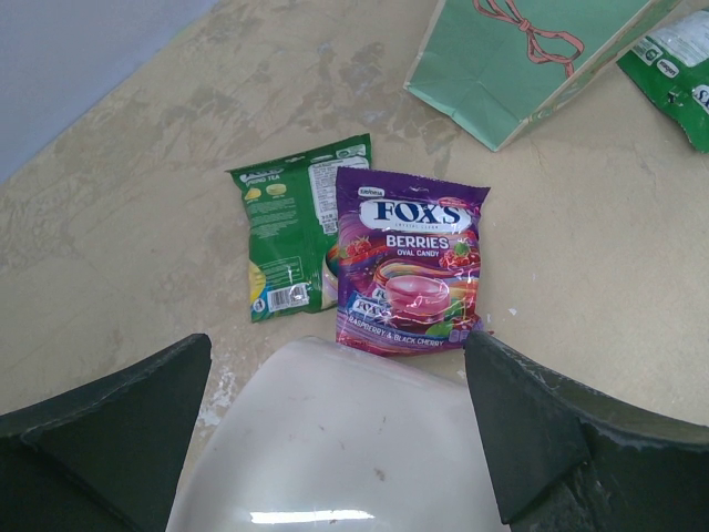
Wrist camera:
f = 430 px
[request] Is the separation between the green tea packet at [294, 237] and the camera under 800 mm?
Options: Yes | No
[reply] Yes
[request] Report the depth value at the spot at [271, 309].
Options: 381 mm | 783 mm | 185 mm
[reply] 381 mm
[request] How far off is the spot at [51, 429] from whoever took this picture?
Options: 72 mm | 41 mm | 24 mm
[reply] 72 mm
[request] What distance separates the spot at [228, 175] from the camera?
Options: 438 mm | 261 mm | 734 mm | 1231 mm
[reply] 438 mm
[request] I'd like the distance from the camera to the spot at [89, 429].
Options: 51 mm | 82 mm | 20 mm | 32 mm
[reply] 82 mm
